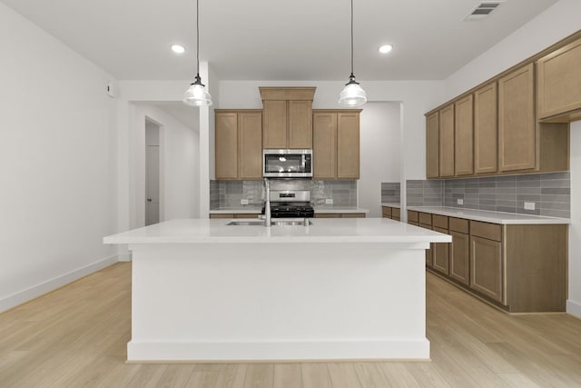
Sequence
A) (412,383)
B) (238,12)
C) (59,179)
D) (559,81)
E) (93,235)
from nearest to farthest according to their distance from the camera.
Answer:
(412,383)
(559,81)
(238,12)
(59,179)
(93,235)

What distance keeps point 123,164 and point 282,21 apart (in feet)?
11.4

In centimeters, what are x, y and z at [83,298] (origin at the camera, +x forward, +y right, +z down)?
(350, -229, 116)

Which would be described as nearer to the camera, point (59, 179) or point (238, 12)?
point (238, 12)

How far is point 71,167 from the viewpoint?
409cm

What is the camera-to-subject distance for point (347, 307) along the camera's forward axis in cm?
225

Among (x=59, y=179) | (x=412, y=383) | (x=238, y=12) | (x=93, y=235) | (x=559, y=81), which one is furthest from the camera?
(x=93, y=235)

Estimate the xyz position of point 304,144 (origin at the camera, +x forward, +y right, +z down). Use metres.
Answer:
(4.84, 0.22, -0.76)

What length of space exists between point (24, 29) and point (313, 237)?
3.87 metres

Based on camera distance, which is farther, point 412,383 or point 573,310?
point 573,310

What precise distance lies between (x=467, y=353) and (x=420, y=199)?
3255 millimetres

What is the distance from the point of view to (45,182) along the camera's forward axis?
3.67 meters

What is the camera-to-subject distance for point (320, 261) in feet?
7.40

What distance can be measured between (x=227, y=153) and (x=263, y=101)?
972 millimetres

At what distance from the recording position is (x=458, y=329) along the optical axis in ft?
8.85

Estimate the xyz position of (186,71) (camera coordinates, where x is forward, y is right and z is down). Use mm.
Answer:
(4770, -1566, -1846)

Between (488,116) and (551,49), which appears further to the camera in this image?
(488,116)

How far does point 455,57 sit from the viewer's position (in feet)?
14.3

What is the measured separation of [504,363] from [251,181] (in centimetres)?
403

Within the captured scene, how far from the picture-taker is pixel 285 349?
2.22 metres

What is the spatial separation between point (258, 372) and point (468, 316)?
209cm

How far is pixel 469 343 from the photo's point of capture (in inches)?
96.8

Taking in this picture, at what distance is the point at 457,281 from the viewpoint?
3.82 meters
